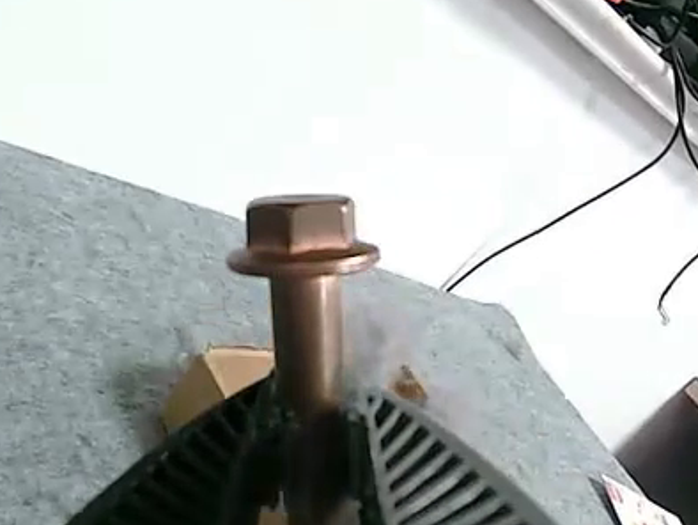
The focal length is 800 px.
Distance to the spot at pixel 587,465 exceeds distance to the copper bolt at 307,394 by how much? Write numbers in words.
Twenty inches.
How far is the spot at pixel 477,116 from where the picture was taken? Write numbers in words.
Twenty-four inches.
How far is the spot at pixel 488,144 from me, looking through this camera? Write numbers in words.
Twenty-five inches.
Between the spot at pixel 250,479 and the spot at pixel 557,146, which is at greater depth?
The spot at pixel 557,146.
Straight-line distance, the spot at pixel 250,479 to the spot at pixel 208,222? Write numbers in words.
Seventeen inches.
